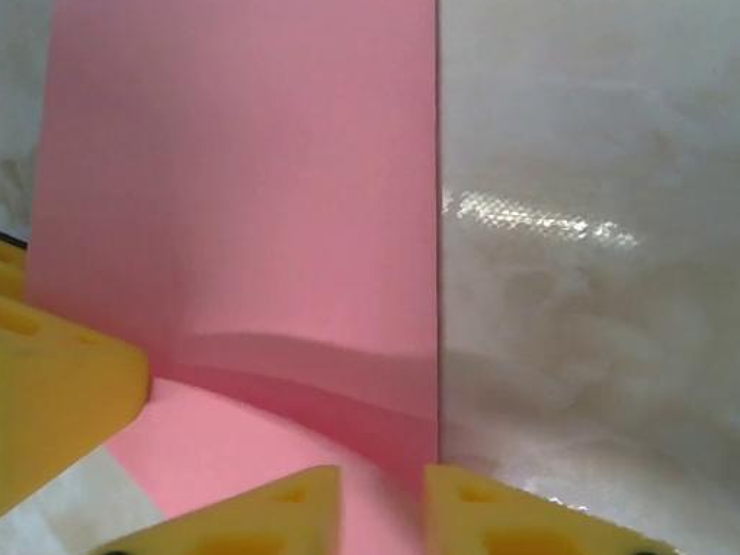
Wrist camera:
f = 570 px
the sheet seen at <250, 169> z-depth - 5.2 in
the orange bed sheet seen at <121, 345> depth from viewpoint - not found
